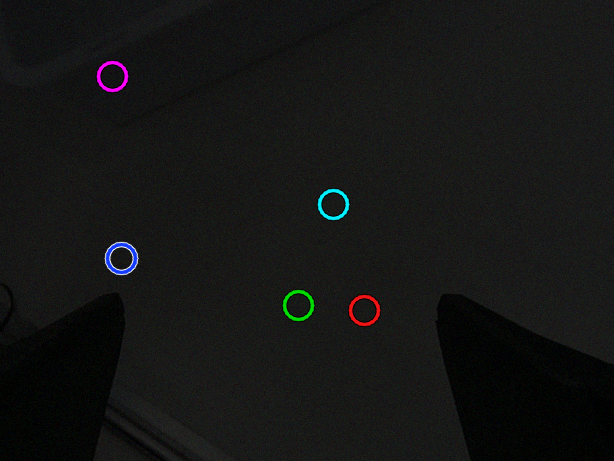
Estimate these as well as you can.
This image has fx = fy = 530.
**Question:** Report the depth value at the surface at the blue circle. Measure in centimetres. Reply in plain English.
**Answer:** Roughly 54.5 centimetres from the viewpoint.

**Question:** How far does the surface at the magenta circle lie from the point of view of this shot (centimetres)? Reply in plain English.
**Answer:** About 48.9 centimetres from the camera.

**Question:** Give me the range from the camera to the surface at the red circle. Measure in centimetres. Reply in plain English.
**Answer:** Somewhere near 48.0 centimetres.

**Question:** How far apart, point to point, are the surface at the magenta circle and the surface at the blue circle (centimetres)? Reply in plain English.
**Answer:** I'd say 18.3 centimetres.

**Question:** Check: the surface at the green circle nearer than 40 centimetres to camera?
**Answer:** no

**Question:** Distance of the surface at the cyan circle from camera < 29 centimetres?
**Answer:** no

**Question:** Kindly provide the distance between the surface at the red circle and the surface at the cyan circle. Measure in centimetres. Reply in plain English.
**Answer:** They're about 10.7 centimetres apart.

